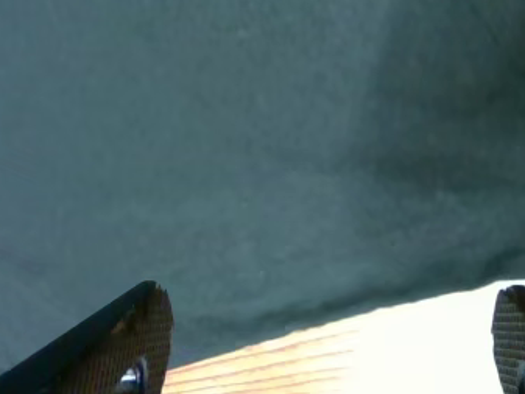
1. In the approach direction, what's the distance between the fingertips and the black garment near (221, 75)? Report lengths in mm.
124
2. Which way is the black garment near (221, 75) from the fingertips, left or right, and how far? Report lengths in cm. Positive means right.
-4.5
